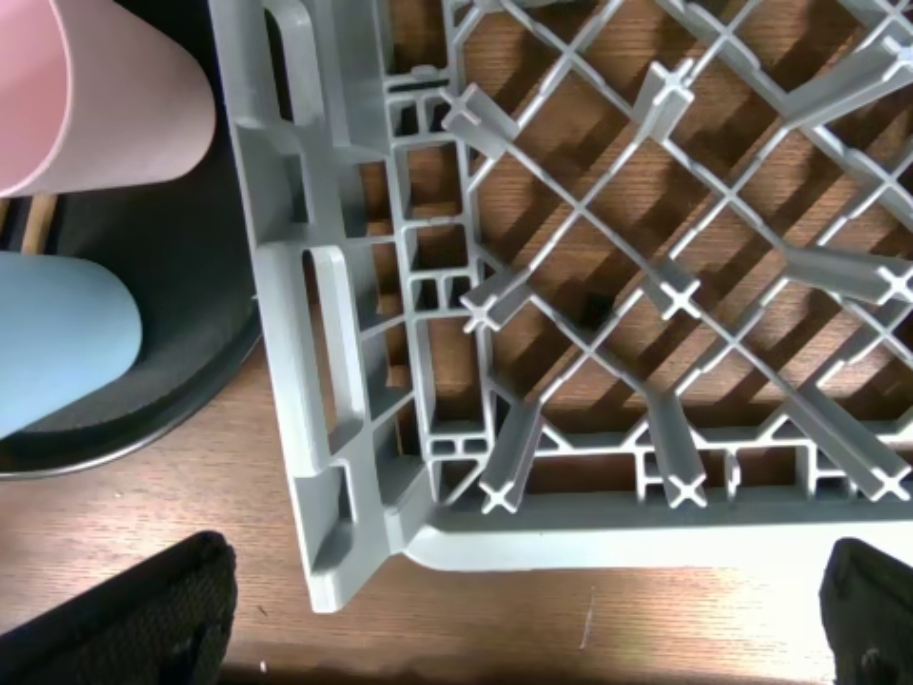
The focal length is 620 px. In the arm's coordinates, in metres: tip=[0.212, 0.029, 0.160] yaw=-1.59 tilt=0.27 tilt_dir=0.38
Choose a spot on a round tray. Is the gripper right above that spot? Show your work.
Round tray: at (160, 231)
Spot straight below the gripper: (570, 354)
Gap right in the image ≈ -0.180 m
Gap up in the image ≈ 0.050 m
Image right, in the arm's axes = (cos(yaw), sin(yaw)) = (cos(-1.59), sin(-1.59)) = (-0.019, -1.000)
Image up, in the arm's axes = (-sin(yaw), cos(yaw)) = (1.000, -0.019)
Move = gap right × image right + gap up × image up = -0.180 × (-0.019, -1.000) + 0.050 × (1.000, -0.019) = (0.053, 0.179) m
Target = tip + move = (0.212, 0.029) + (0.053, 0.179) = (0.265, 0.208) m
Distance to move = √(0.053² + 0.179²) = 0.187 m
Lined up (within 0.02 m)? 0.187 ≥ 0.02, so no
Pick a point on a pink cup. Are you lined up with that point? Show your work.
Pink cup: at (84, 105)
Spot straight below the gripper: (570, 354)
Gap right in the image ≈ -0.140 m
Gap up in the image ≈ 0.086 m
Image right, in the arm's axes = (cos(yaw), sin(yaw)) = (cos(-1.59), sin(-1.59)) = (-0.019, -1.000)
Image up, in the arm's axes = (-sin(yaw), cos(yaw)) = (1.000, -0.019)
Move = gap right × image right + gap up × image up = -0.140 × (-0.019, -1.000) + 0.086 × (1.000, -0.019) = (0.089, 0.138) m
Target = tip + move = (0.212, 0.029) + (0.089, 0.138) = (0.301, 0.167) m
Distance to move = √(0.089² + 0.138²) = 0.164 m
Lined up (within 0.02 m)? 0.164 ≥ 0.02, so no
